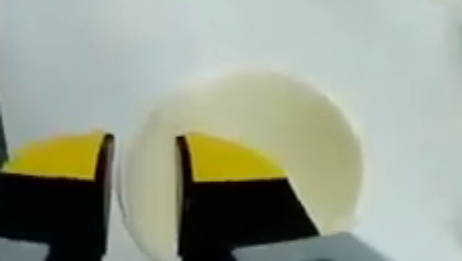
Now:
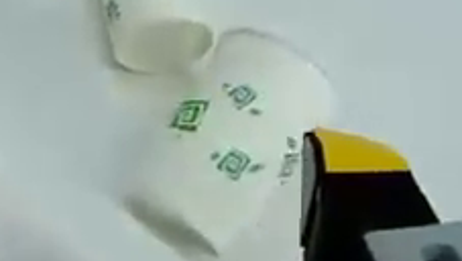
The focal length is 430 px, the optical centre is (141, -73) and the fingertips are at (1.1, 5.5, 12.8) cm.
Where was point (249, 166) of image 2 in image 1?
out of view
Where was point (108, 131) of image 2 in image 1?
out of view
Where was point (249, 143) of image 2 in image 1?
out of view
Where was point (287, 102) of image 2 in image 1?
out of view
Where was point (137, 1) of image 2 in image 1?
out of view
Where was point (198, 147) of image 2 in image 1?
out of view
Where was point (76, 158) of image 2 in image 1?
[442, 198]
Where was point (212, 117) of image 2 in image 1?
out of view
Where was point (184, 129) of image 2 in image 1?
out of view
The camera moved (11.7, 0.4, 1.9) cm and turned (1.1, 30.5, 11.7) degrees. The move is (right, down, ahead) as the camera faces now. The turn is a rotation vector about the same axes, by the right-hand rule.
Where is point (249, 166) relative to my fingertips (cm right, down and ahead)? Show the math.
In image 1: out of view, so can't triangulate
Depth by eye ~ 13.9 cm
Right of the camera ~ 4.0 cm
Down from the camera ~ 8.9 cm
From the fingertips = (right, down, depth) - fingertips = (4.0, 8.9, 13.9) - (1.1, 5.5, 12.8) = (2.9, 3.4, 1.1) cm
Between the fingers? no
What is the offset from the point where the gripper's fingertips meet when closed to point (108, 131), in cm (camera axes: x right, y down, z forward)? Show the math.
In image 1: out of view, so can't triangulate
Depth by eye ~ 20.5 cm
Right of the camera ~ -1.7 cm
Down from the camera ~ 10.6 cm
From the fingertips = (right, down, depth) - fingertips = (-1.7, 10.6, 20.5) - (1.1, 5.5, 12.8) = (-2.8, 5.1, 7.7) cm
Between the fingers? no
